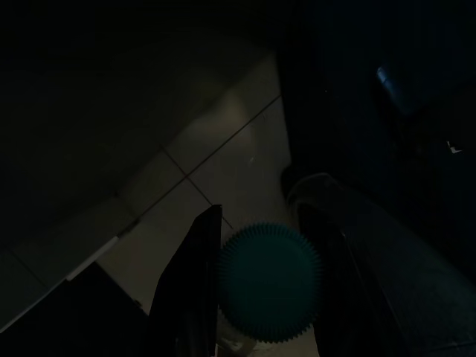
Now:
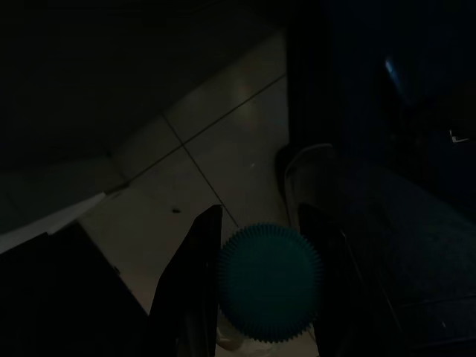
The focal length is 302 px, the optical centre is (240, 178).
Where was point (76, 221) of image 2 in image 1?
[94, 262]
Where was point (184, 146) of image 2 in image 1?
[188, 177]
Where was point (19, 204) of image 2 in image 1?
[40, 271]
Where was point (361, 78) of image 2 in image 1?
[355, 91]
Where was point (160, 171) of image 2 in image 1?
[168, 204]
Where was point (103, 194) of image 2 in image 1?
[115, 238]
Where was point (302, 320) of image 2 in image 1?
on the gripper
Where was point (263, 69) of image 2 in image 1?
[257, 93]
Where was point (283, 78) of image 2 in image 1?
[278, 99]
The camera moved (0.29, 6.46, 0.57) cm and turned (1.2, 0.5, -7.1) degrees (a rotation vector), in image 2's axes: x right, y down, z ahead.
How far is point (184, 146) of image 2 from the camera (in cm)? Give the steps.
In image 1: (188, 177)
Lens distortion: small
With the camera's turn undone = (188, 177) rotated by (-1.2, -0.5, 7.1) degrees = (185, 177)
Parallax in y = 177 − 146 = 31 px
Pixels from centre = 177 − 178 = -1 px
Depth = (focal length × move down − pixels from centre × move ahead) ÷ parallax = (302 × 6.46 − (-1) × 0.57) ÷ 31 = (1950.92 − (-0.57)) ÷ 31 = 1951.49 ÷ 31 = 63.0 cm
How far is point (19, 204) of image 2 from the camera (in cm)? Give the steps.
In image 1: (40, 271)
Lens distortion: small
With the camera's turn undone = (40, 271) rotated by (-1.2, -0.5, 7.1) degrees = (25, 253)
Parallax in y = 253 − 204 = 49 px
Pixels from centre = 253 − 178 = 75 px
Depth = (focal length × move down − pixels from centre × move ahead) ÷ parallax = (302 × 6.46 − 75 × 0.57) ÷ 49 = (1950.92 − 42.75) ÷ 49 = 1908.17 ÷ 49 = 38.9 cm
